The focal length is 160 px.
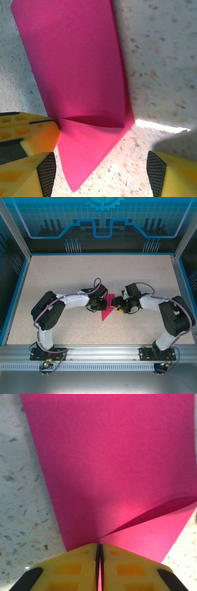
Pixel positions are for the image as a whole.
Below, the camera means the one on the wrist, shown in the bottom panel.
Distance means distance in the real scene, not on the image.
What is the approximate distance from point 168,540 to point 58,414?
0.367 ft

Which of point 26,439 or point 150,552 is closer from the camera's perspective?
point 26,439

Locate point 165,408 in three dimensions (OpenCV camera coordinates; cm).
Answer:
(4.0, -5.0, 9.4)

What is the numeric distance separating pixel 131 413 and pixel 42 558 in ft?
0.31

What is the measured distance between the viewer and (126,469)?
94mm

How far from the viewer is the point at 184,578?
13.8cm

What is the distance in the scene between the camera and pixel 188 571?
5.44 inches

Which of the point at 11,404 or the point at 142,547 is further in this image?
the point at 142,547

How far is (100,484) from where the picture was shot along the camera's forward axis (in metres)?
0.09

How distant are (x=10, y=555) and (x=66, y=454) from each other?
0.06 metres

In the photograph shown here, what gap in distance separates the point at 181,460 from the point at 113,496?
0.05 meters

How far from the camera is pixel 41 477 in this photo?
0.263ft

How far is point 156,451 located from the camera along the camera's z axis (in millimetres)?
98

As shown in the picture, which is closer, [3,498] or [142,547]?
[3,498]

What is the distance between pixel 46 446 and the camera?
0.08 metres

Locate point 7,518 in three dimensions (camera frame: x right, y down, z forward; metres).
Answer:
(-0.046, 0.013, 0.079)

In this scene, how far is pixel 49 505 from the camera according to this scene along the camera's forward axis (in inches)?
3.33
